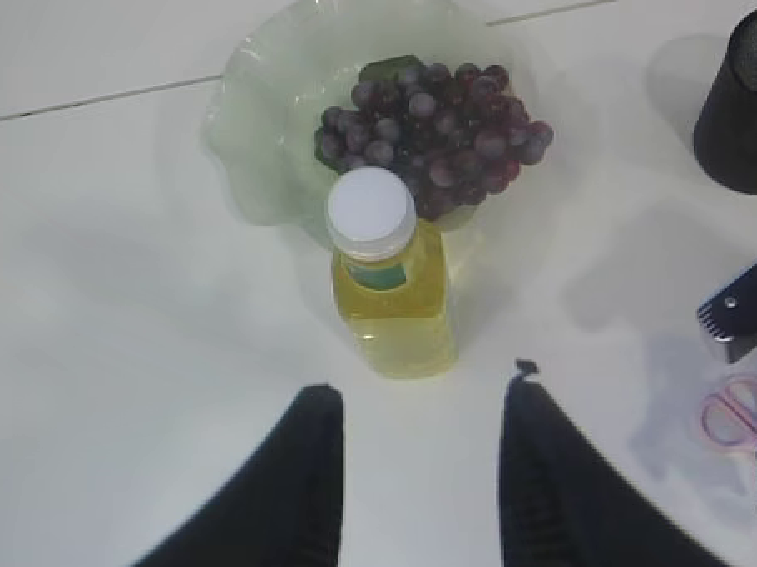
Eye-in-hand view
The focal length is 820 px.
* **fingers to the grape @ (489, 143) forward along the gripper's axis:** 14.9 inches
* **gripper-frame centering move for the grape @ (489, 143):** 1.8 inches to the right; 2.1 inches down
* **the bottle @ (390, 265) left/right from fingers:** 0.5 inches to the left
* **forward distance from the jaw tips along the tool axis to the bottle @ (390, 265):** 10.1 inches
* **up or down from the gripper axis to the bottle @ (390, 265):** down
